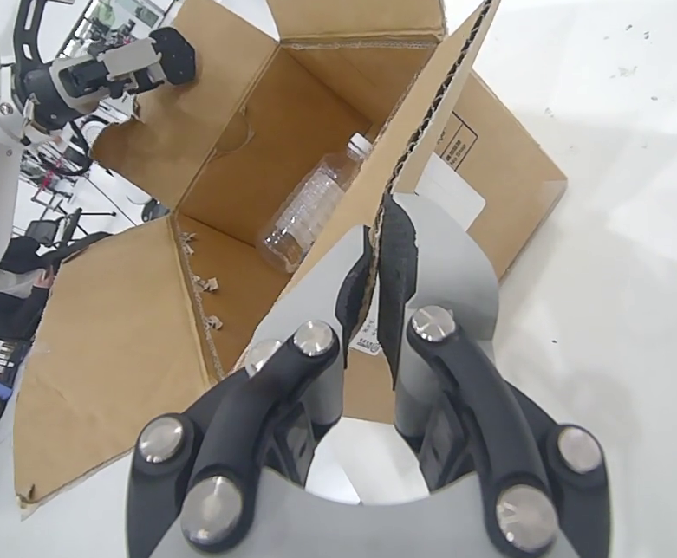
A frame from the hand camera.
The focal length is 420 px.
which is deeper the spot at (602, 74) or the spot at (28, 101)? The spot at (28, 101)
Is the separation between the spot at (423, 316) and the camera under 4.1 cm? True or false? False
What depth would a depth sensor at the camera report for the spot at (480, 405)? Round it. 7 cm
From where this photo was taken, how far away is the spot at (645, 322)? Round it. 23 cm
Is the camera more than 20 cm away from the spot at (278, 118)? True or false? True
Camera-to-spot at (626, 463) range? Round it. 22 cm
